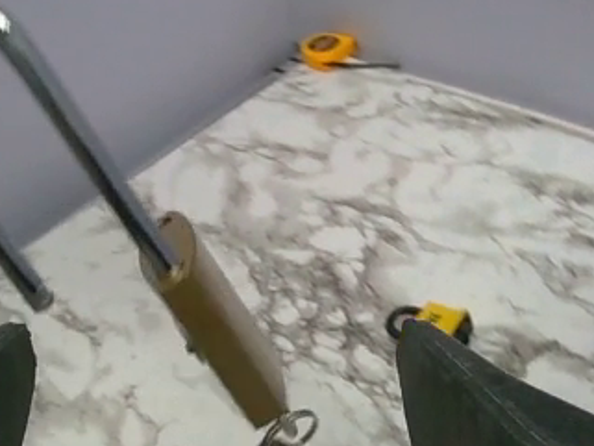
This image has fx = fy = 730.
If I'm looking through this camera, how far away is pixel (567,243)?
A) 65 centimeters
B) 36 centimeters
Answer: A) 65 centimeters
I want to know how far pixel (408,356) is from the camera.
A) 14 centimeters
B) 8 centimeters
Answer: A) 14 centimeters
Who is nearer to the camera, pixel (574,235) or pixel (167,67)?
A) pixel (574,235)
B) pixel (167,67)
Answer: A) pixel (574,235)
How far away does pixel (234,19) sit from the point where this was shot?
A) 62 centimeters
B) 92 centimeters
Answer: B) 92 centimeters
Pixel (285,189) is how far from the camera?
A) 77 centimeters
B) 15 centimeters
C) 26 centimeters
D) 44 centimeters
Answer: A) 77 centimeters
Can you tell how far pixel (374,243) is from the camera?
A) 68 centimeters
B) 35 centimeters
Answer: A) 68 centimeters
